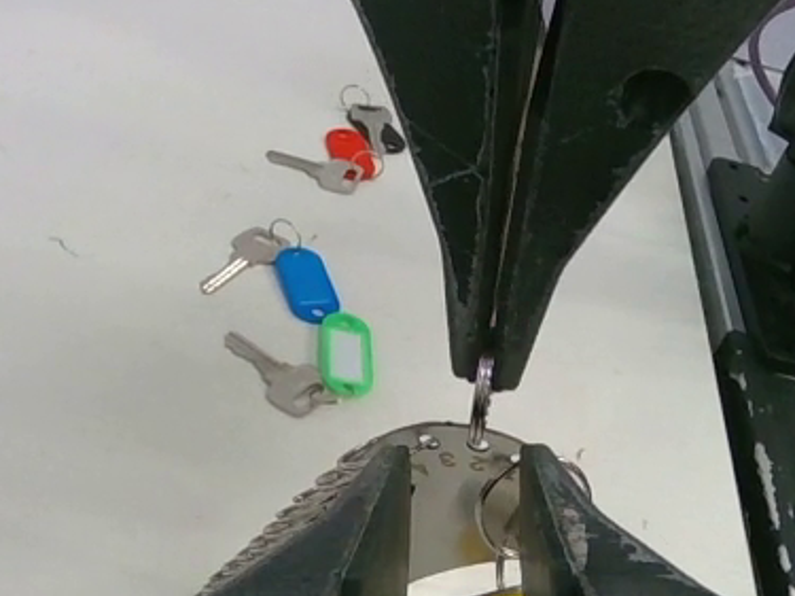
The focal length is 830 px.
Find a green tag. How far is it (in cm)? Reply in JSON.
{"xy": [344, 355], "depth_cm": 34.8}
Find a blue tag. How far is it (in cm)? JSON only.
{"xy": [304, 285], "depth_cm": 37.3}
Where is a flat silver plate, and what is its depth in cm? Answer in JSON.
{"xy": [446, 463], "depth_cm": 15.7}
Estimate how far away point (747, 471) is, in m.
0.366
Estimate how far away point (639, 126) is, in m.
0.095
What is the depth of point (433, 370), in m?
0.361
